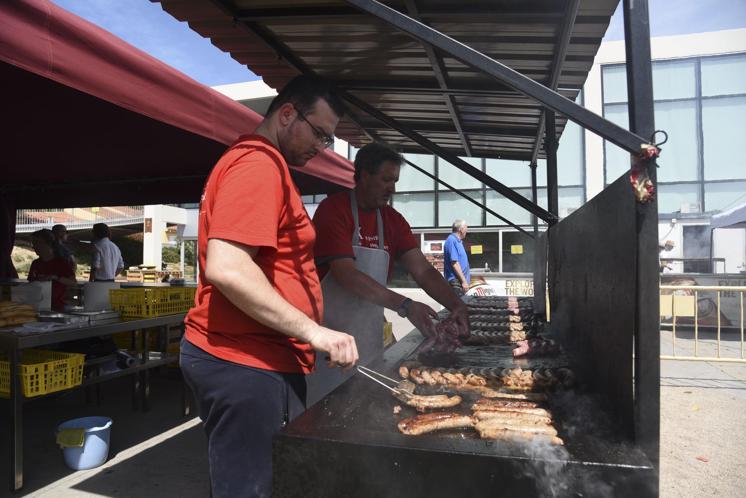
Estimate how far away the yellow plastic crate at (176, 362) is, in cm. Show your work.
Edge pixels: (173, 345), (174, 368)
Actual size ≈ 28.3 cm
Size in pixels = √((174 − 173)² + (368 − 345)²) = 23 px
Focal length ≈ 450 px
Distance from the camera = focal length × actual size / size in pixels = 450 × 28.3 / 23 = 553.7 cm
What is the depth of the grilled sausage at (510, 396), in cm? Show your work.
Edge pixels: (481, 393), (547, 397)
Actual size ≈ 30.4 cm
Size in pixels = √((547 − 481)² + (397 − 393)²) = 66 px
Distance from the camera = focal length × actual size / size in pixels = 450 × 30.4 / 66 = 207.3 cm
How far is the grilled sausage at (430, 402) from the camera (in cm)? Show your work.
Edge pixels: (406, 402), (461, 401)
Actual size ≈ 23.8 cm
Size in pixels = √((461 − 406)² + (402 − 401)²) = 55 px
Distance from the camera = focal length × actual size / size in pixels = 450 × 23.8 / 55 = 194.7 cm
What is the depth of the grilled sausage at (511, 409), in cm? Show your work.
Edge pixels: (472, 406), (550, 413)
Actual size ≈ 31.5 cm
Size in pixels = √((550 − 472)² + (413 − 406)²) = 78 px
Distance from the camera = focal length × actual size / size in pixels = 450 × 31.5 / 78 = 181.7 cm
